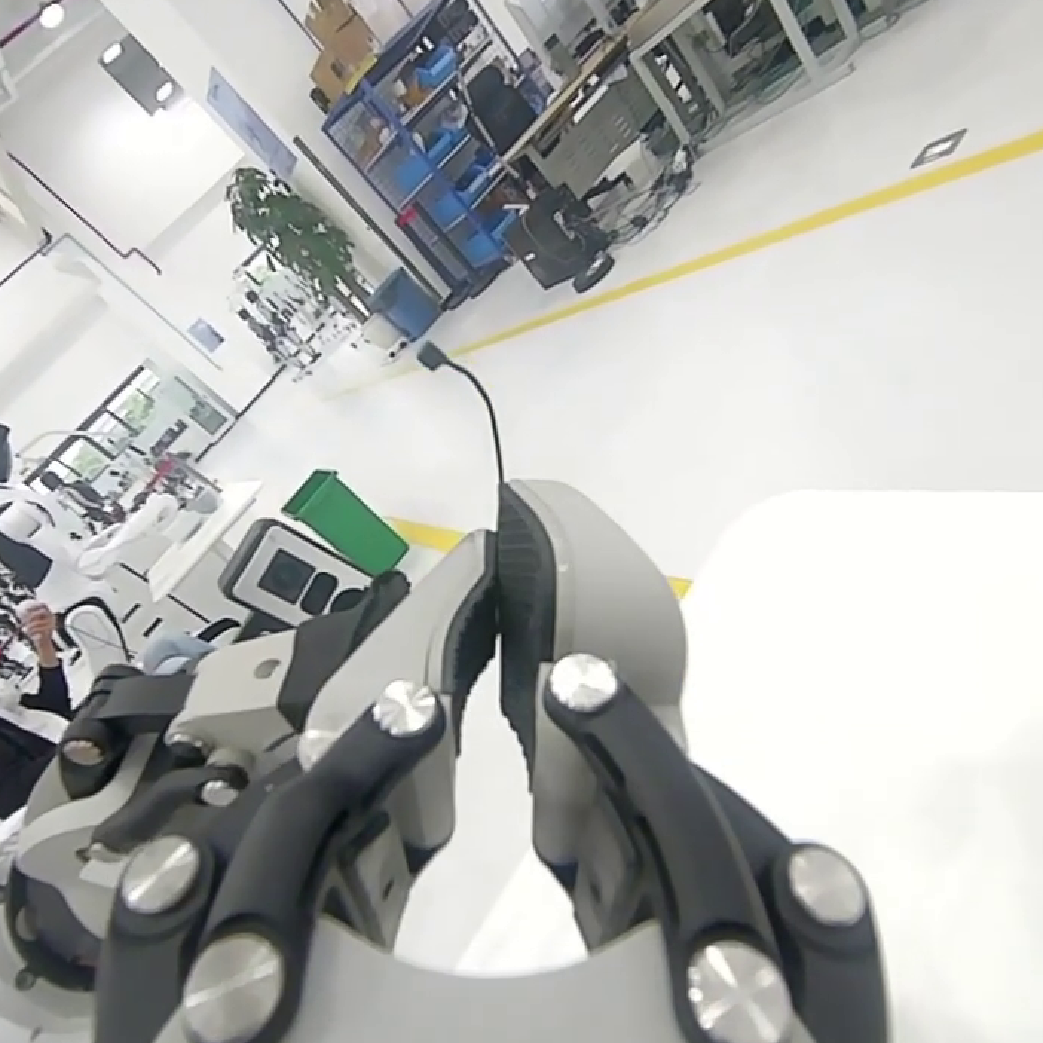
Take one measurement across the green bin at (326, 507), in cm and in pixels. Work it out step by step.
Physical span ~ 47.8 cm
Edge pixels: (300, 486), (399, 560)
Span in the image = sqrt((399 - 300)**2 + (560 - 486)**2) = 124 px
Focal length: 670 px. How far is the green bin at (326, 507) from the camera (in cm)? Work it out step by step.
Depth = focal length * physical span / span in the image = 670 * 47.8 / 124 = 258.3 cm
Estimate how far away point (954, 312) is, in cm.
150.9
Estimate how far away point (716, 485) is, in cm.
166.8
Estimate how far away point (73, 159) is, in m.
5.609
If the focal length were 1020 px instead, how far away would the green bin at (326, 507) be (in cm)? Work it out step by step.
Depth = focal length * physical span / span in the image = 1020 * 47.8 / 124 = 393.2 cm
